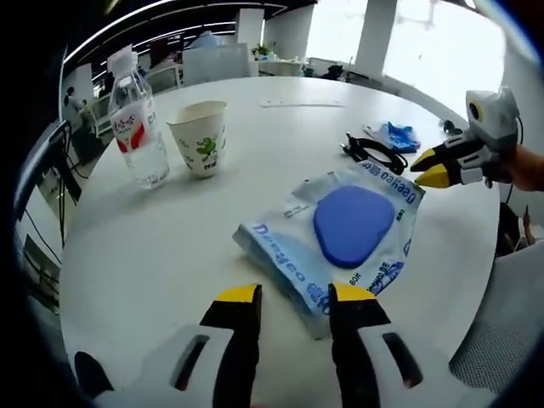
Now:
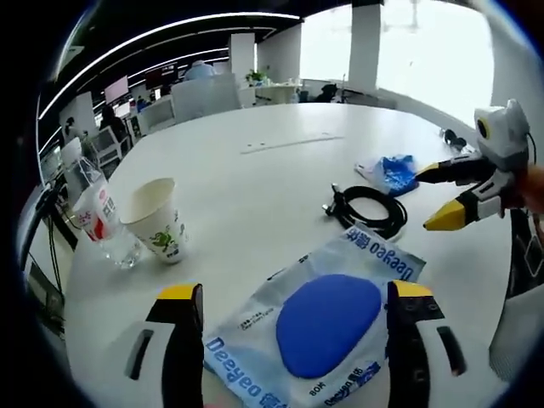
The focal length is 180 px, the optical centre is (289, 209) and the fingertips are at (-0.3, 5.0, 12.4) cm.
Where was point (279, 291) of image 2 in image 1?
[313, 193]
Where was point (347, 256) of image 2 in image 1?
[364, 178]
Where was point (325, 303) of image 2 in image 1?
[351, 205]
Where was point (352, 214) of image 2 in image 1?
[365, 154]
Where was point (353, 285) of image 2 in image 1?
[371, 197]
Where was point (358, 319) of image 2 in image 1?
[378, 223]
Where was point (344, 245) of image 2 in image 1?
[361, 170]
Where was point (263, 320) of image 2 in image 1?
[302, 214]
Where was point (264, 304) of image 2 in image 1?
[302, 201]
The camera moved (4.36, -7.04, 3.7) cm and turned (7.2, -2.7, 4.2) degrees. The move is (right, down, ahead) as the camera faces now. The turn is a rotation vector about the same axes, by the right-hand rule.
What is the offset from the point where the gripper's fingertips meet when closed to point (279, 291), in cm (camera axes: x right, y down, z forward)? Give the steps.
Match in image 1: (313, 193)
Lens distortion: too large to triangulate
Depth by eye ≈ 15.2 cm
Right of the camera ≈ -0.9 cm
Down from the camera ≈ 7.5 cm
From the fingertips = (right, down, depth) - fingertips = (-0.9, 7.5, 15.2) - (-0.3, 5.0, 12.4) = (-0.6, 2.5, 2.8) cm
Between the fingers? no
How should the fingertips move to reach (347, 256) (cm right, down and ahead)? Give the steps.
Match in image 1: (364, 178)
Lens distortion: too large to triangulate
Depth by eye ≈ 18.3 cm
Right of the camera ≈ 6.2 cm
Down from the camera ≈ 5.1 cm
From the fingertips = (right, down, depth) - fingertips = (6.2, 5.1, 18.3) - (-0.3, 5.0, 12.4) = (6.5, 0.1, 5.9) cm
Between the fingers? no
